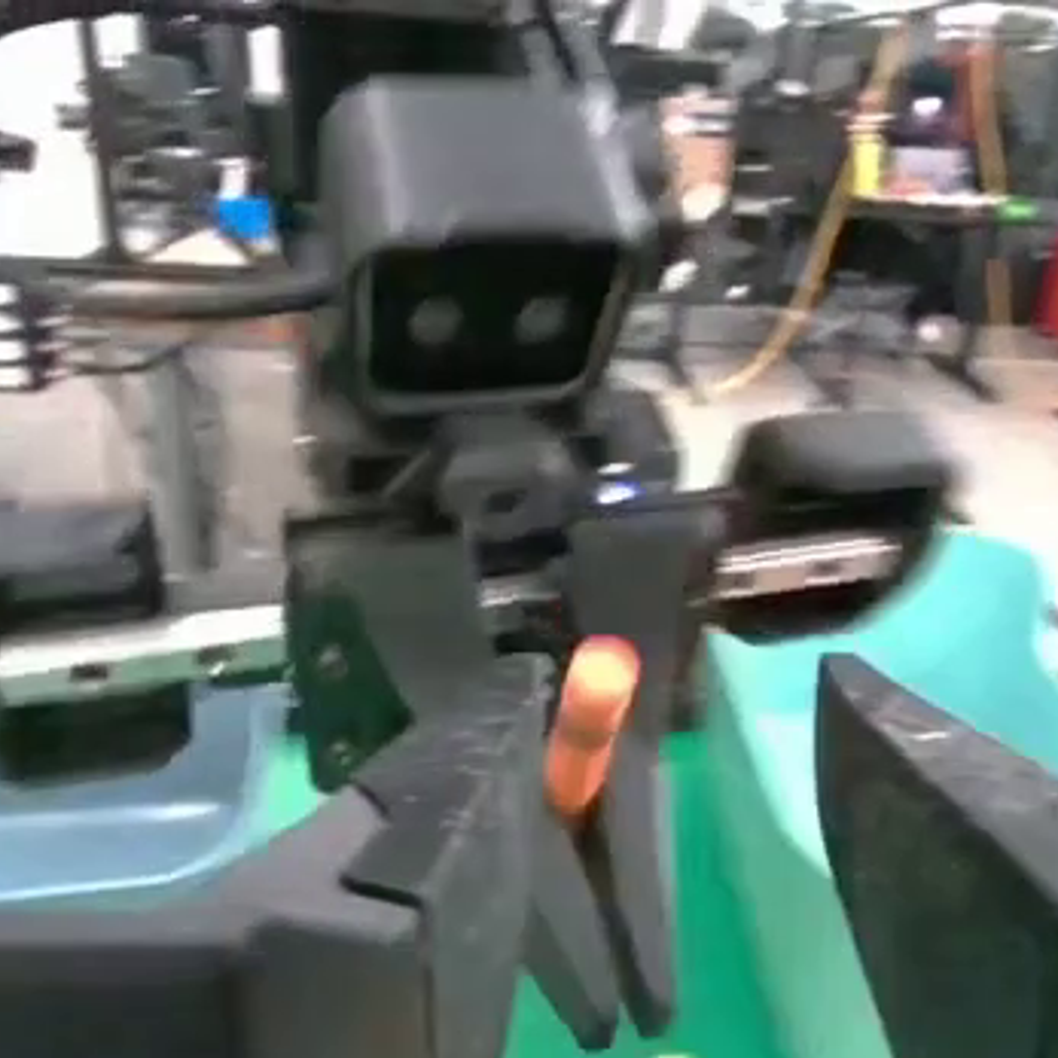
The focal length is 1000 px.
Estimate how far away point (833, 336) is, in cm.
429.7
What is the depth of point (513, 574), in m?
0.190
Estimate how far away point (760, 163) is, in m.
3.780
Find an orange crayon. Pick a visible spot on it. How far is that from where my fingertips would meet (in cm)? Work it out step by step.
Where the fingertips would meet: at (701, 709), depth ~ 10.9 cm
Orange crayon: at (599, 684), depth ~ 14.7 cm
Forward = object depth - fingertip depth = 14.7 - 10.9 = 3.8 cm
Right of the fingertips ~ -1.1 cm
Down from the fingertips ~ 0.3 cm
Straight-line distance = sqrt(forward**2 + right**2 + down**2) = sqrt(3.8**2 + (-1.1)**2 + 0.3**2) = 4.0 cm
